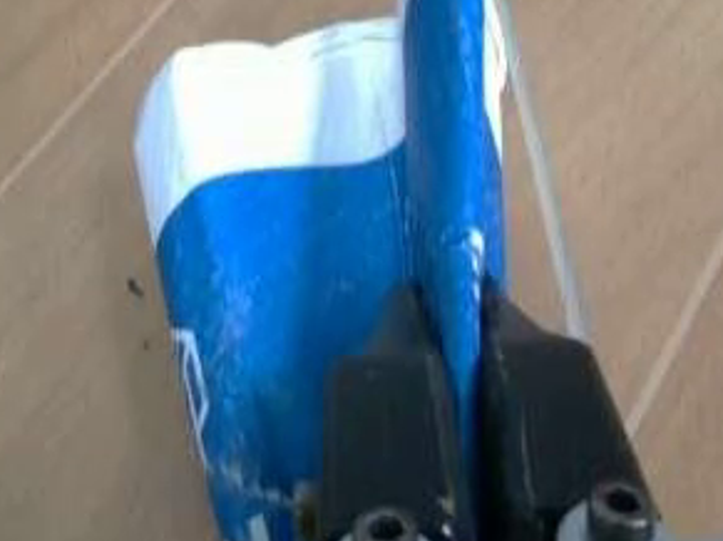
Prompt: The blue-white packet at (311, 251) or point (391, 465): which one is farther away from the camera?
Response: The blue-white packet at (311, 251).

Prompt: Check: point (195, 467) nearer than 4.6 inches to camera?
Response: No.

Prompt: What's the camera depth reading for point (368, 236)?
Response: 6.1 inches.

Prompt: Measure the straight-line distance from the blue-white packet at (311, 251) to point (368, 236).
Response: 0.4 inches.

